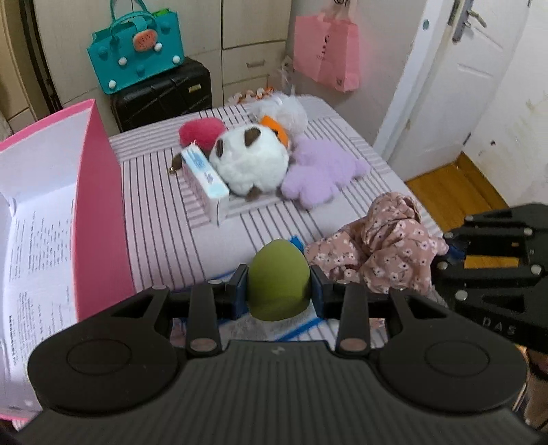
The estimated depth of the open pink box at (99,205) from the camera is 7 inches.
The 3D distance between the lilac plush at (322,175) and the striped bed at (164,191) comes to 7 inches.
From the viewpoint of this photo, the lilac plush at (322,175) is 11 inches away.
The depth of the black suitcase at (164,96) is 28 inches.
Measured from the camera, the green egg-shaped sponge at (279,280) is 5 inches away.
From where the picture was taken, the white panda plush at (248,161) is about 9 inches away.
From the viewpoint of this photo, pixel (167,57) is 26 inches away.
